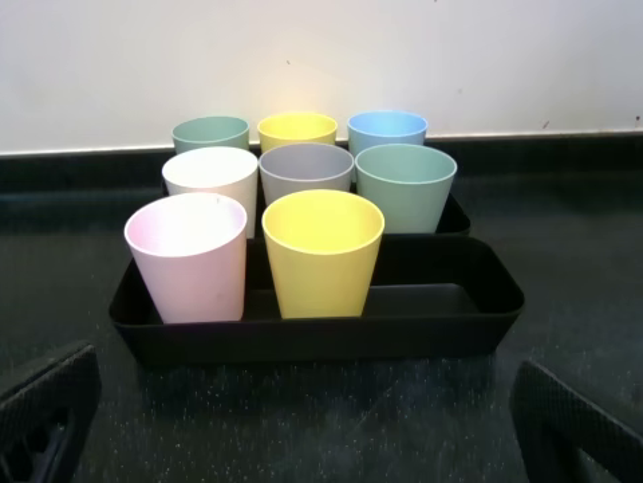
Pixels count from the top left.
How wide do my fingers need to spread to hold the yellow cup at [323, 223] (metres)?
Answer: 0.064 metres
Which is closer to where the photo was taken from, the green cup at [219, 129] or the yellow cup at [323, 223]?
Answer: the yellow cup
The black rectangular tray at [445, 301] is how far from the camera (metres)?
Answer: 0.329 metres
